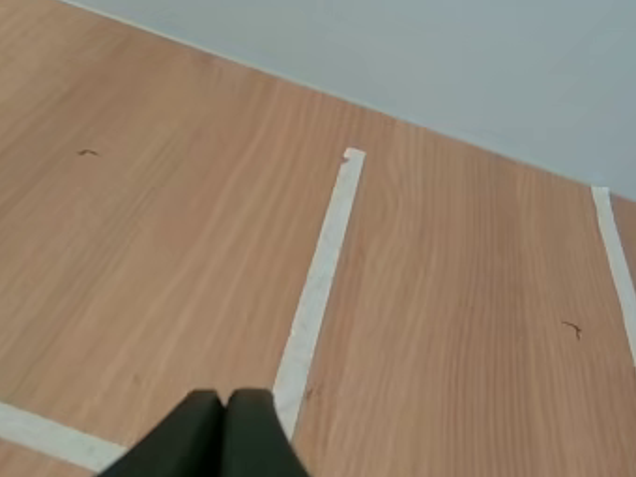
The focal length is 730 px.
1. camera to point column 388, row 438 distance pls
278 millimetres or so.
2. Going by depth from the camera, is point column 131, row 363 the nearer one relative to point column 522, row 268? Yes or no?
Yes.
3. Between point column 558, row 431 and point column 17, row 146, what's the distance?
They're about 278 millimetres apart.
